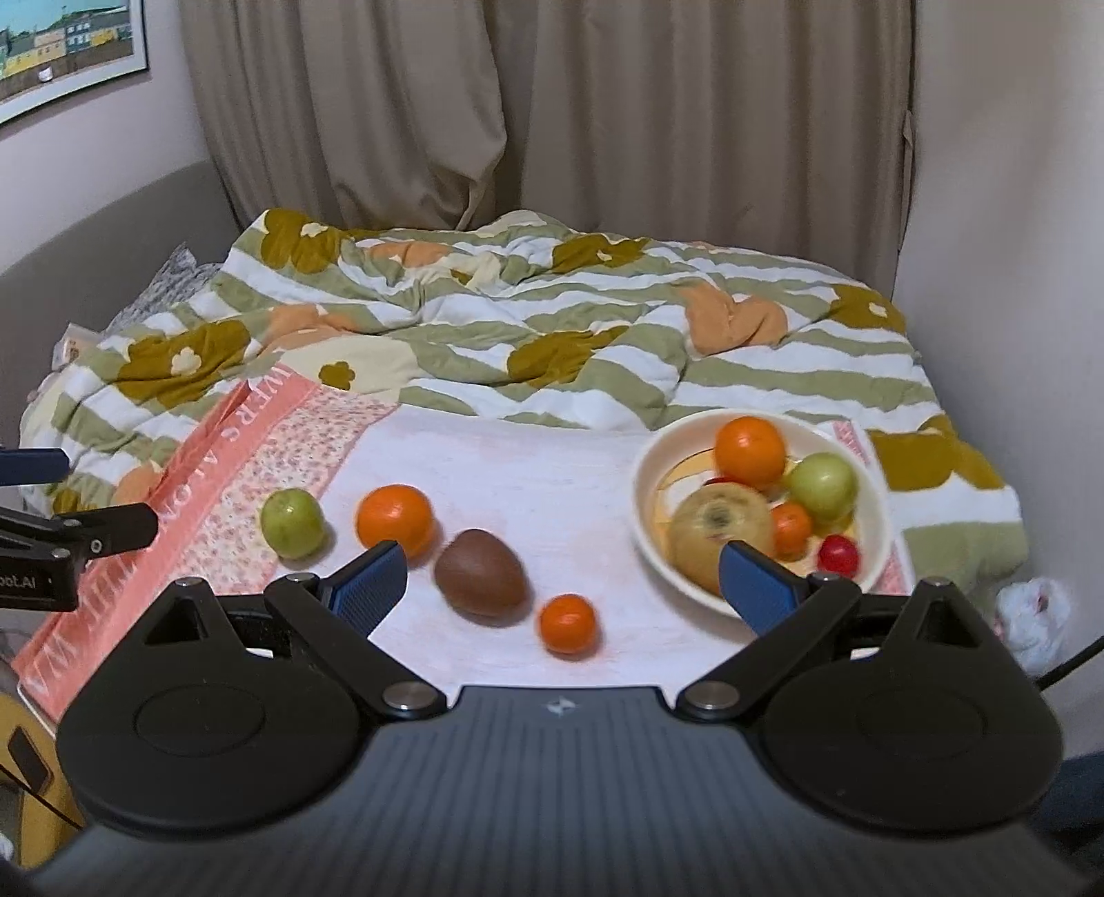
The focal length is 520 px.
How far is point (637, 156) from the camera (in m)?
1.265
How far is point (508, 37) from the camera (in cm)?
106.6
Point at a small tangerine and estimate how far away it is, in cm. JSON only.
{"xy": [568, 623], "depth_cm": 28.3}
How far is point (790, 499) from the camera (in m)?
0.349
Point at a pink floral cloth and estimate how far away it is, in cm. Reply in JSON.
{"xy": [228, 497], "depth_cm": 40.1}
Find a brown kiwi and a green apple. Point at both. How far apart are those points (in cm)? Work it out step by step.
Brown kiwi: pixel (481, 571), depth: about 30.5 cm
Green apple: pixel (292, 521), depth: about 33.2 cm
Offset across the image: about 14.6 cm
Depth offset = 33.2 - 30.5 = 2.7 cm
Total distance = sqrt(offset across the image^2 + depth offset^2) = sqrt(14.6^2 + 2.7^2) = 14.8 cm
